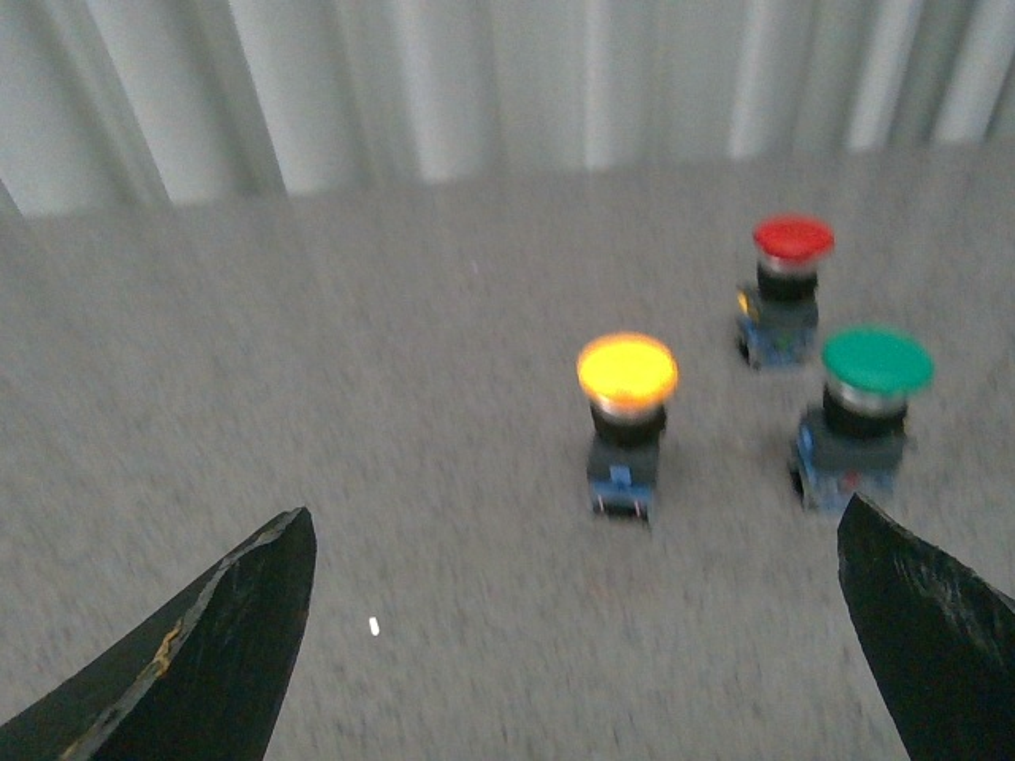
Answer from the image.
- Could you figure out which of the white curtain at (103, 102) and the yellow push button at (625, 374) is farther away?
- The white curtain.
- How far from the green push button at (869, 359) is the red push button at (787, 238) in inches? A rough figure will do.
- 4 in.
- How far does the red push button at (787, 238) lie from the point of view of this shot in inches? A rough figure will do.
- 12 in.
